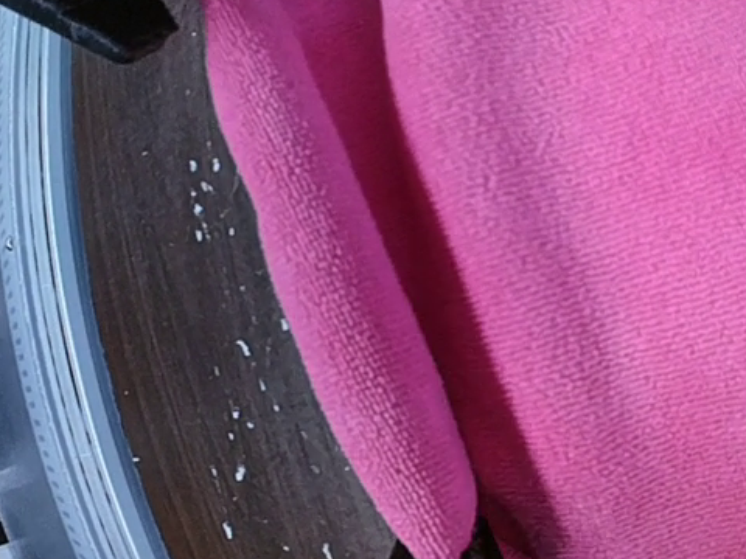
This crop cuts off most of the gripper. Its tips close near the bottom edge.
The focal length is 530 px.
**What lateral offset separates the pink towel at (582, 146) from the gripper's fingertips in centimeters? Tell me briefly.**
Estimate: 2.3 centimetres to the right.

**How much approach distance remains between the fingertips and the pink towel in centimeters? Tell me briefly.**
2.6 centimetres in the pointing direction.

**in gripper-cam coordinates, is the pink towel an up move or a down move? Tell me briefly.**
Camera frame says up.

